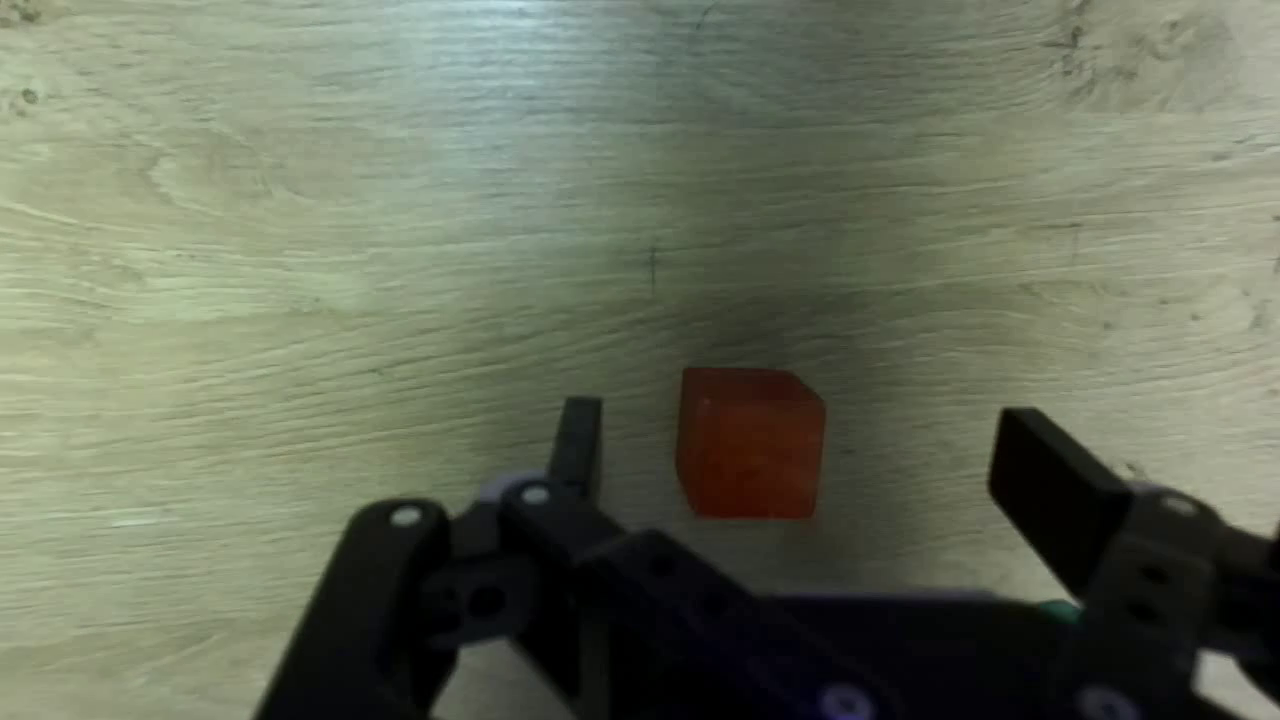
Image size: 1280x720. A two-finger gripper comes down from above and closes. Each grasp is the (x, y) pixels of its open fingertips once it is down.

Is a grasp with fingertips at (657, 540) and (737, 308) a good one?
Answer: Yes

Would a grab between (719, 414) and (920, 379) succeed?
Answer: No

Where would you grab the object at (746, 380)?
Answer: [[636, 444], [827, 434]]

